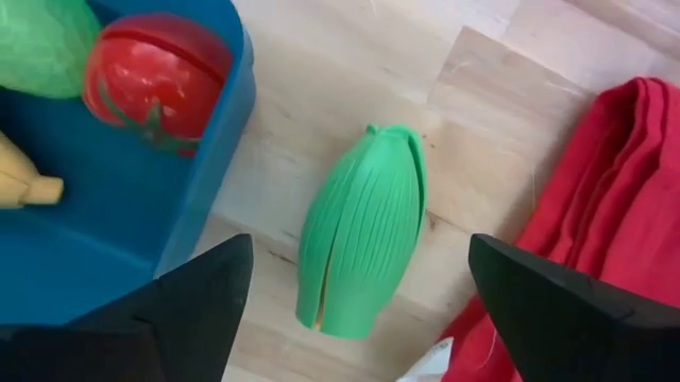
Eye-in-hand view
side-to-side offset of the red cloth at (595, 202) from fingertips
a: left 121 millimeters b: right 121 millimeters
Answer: b
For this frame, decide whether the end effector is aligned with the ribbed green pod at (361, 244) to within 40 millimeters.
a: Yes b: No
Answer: a
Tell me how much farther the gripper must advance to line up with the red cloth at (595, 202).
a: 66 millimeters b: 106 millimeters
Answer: a
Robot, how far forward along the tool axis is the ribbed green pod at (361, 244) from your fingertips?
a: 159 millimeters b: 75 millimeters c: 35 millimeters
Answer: c
